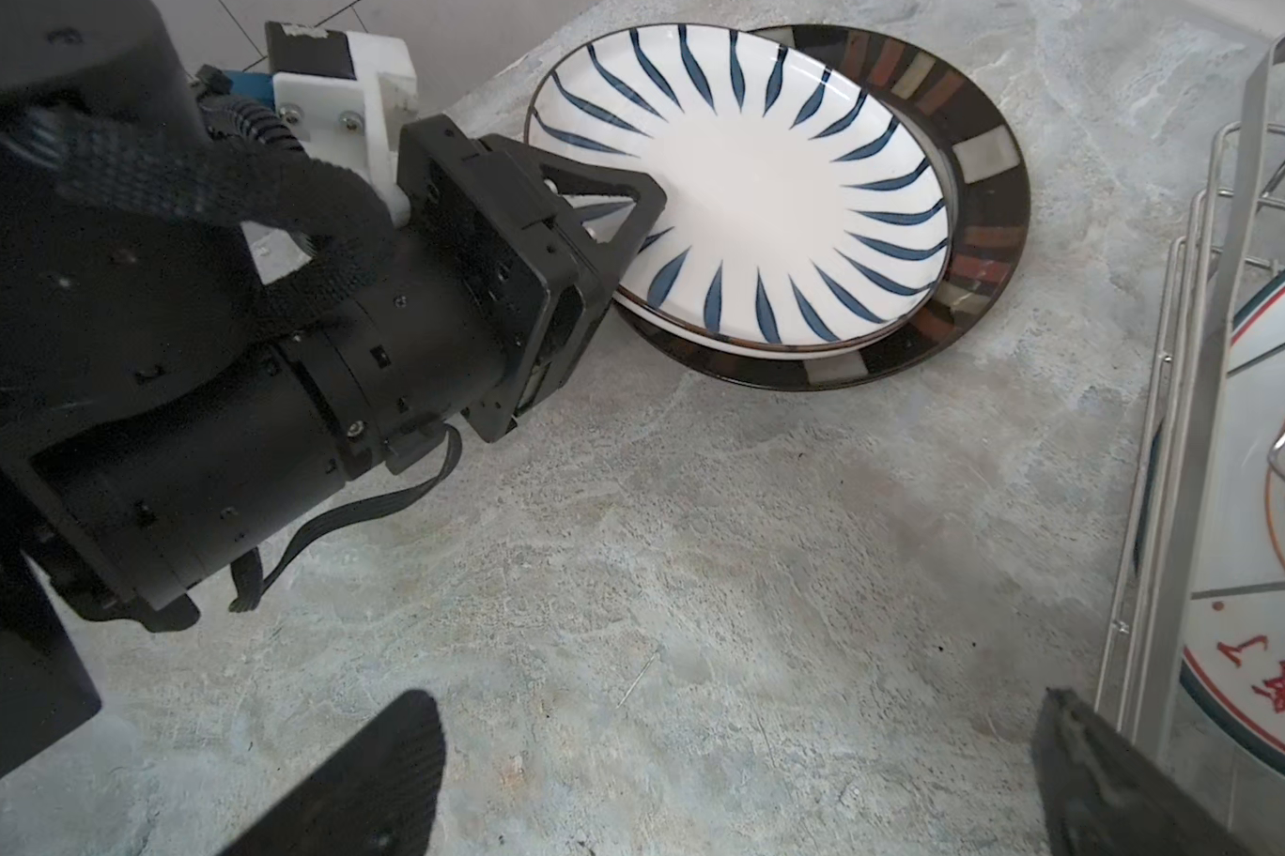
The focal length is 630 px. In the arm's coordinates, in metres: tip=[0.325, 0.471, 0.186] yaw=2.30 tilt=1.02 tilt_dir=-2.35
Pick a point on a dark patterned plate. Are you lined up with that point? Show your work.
Dark patterned plate: pixel (983, 221)
Where the gripper would land if lowered vertically: (756, 760)
Gap right in the picture ≈ 0.119 m
Gap up in the picture ≈ 0.210 m
Picture right, in the arm's axes = (cos(yaw), sin(yaw)) = (cos(2.30), sin(2.30)) = (-0.666, 0.746)
Picture up, in the arm's axes = (-sin(yaw), cos(yaw)) = (-0.746, -0.666)
Move = gap right × picture right + gap up × picture up = 0.119 × (-0.666, 0.746) + 0.210 × (-0.746, -0.666) = (-0.236, -0.051) m
Target = tip + move = (0.325, 0.471) + (-0.236, -0.051) = (0.089, 0.420) m
Length of the move = √((-0.236)² + (-0.051)²) = 0.241 m
Lined up (within 0.02 m)? 0.241 ≥ 0.02, so no
